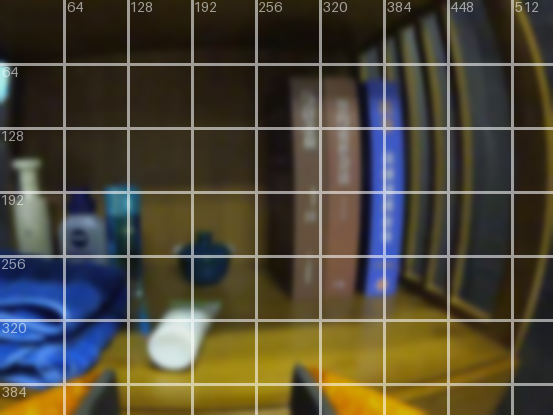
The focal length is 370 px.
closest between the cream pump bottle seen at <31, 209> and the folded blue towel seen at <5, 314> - The folded blue towel.
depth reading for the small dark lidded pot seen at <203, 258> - 407 mm.
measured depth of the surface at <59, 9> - 284 mm.
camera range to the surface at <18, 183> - 353 mm.
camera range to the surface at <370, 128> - 382 mm.
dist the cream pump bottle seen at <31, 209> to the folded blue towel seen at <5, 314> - 198 mm.
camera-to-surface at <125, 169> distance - 494 mm.
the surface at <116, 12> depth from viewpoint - 326 mm.
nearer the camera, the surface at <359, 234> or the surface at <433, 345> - The surface at <433, 345>.
